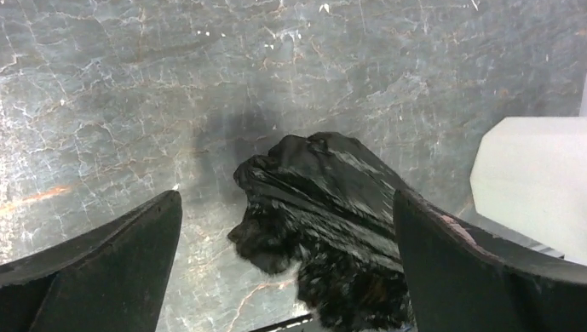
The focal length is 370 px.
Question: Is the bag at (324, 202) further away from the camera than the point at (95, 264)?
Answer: yes

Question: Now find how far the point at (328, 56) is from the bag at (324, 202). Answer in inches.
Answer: 6.4 inches

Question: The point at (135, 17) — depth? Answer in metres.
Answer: 0.271 metres

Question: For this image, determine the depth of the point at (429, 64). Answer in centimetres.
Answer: 44.2 centimetres

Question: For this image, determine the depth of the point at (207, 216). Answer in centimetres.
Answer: 33.4 centimetres

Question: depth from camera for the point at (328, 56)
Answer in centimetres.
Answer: 36.5 centimetres

